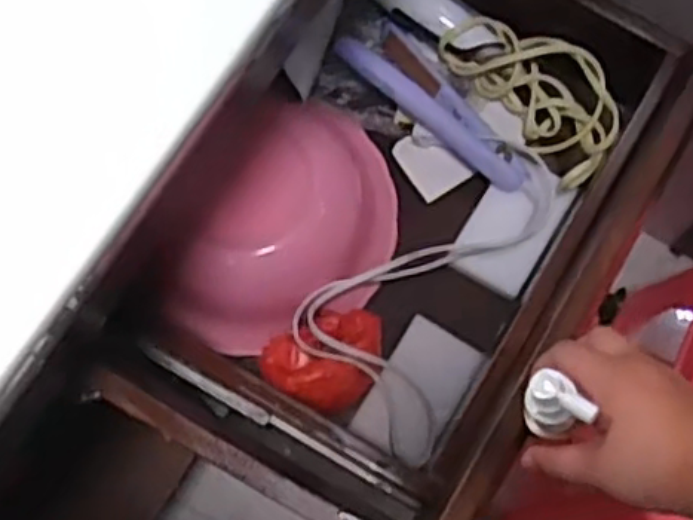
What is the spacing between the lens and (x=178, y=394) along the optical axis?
62.7 centimetres

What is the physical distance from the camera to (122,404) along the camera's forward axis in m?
0.527

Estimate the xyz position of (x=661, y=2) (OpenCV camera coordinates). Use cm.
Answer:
(26.0, -21.3, 76.3)

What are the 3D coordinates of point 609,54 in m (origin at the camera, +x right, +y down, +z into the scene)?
(0.196, -0.153, 0.690)

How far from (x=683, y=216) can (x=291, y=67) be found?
63.5 centimetres

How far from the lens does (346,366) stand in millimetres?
655

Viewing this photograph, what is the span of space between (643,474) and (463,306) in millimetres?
327

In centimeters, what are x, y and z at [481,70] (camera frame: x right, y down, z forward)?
(10.8, -15.1, 74.9)

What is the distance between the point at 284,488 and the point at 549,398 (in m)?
0.161

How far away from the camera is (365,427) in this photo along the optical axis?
2.216ft

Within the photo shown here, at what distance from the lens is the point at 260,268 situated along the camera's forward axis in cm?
69.8

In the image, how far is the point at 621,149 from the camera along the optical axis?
0.667 metres

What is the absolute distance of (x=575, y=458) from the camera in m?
0.457

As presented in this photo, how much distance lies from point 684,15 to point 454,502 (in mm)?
471

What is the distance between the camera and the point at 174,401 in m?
0.621

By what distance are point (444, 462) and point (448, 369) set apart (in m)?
0.097

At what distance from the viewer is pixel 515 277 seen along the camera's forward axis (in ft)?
2.288

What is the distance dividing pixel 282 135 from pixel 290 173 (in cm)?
2.6
